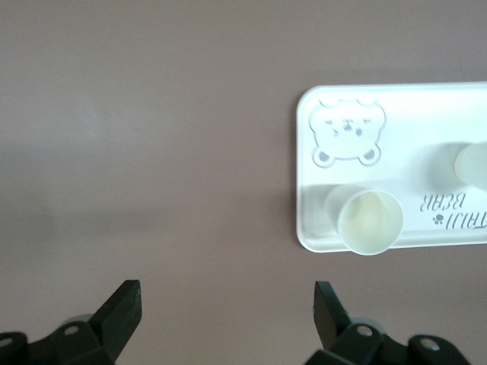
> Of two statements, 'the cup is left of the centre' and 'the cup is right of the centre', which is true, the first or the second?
the second
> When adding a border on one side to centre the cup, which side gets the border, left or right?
right
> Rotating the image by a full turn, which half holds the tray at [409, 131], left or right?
right
